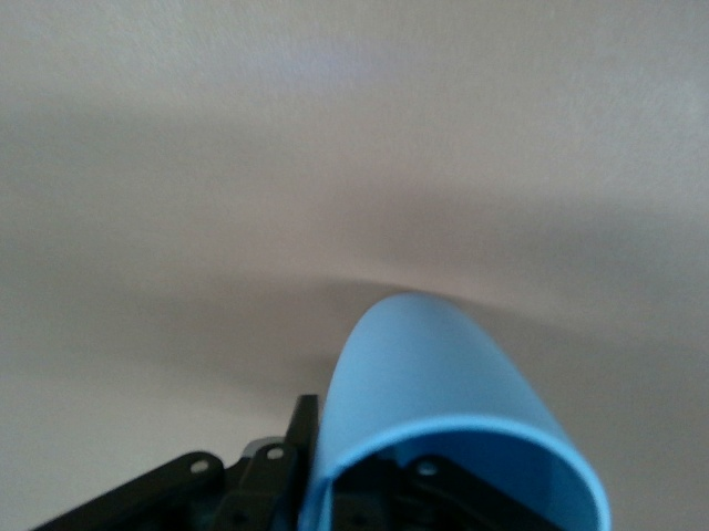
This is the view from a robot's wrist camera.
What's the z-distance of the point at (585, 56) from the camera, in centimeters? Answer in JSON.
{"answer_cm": 16}
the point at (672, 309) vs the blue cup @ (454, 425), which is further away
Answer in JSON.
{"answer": "point at (672, 309)"}
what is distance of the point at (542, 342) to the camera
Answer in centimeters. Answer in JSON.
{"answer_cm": 21}
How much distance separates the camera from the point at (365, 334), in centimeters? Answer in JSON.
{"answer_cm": 17}
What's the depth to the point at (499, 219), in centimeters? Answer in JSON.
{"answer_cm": 19}
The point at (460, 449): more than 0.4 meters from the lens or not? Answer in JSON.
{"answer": false}
